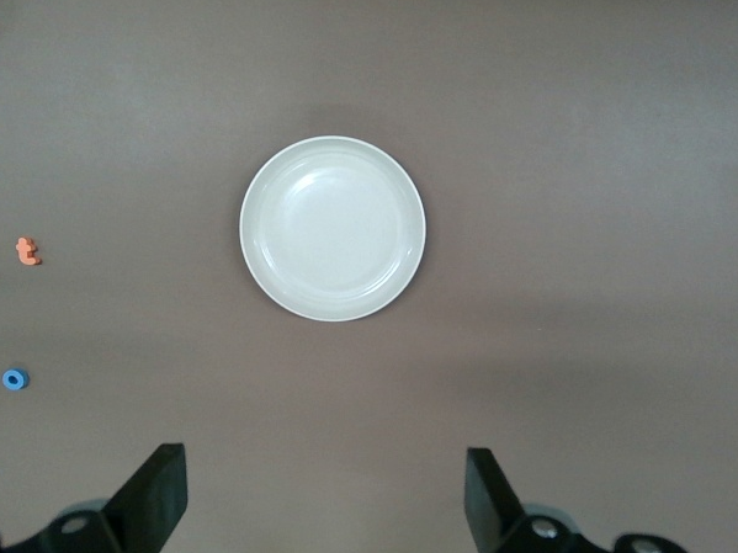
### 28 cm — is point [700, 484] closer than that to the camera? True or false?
false

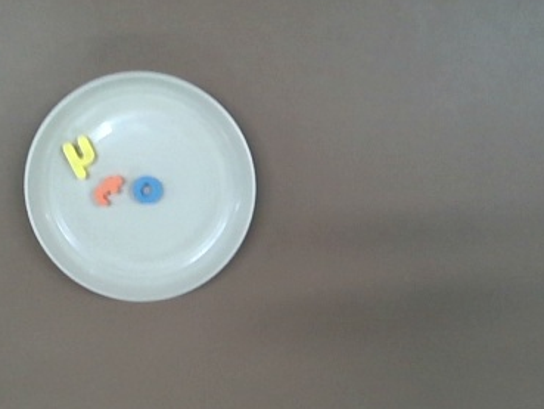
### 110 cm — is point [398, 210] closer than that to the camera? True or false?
true

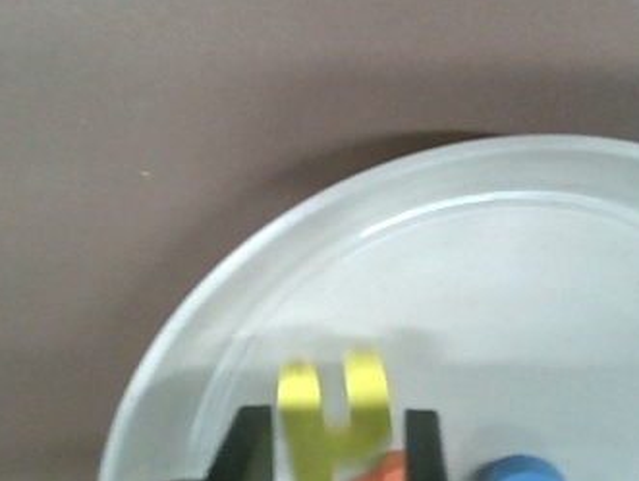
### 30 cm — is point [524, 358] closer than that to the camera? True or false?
true

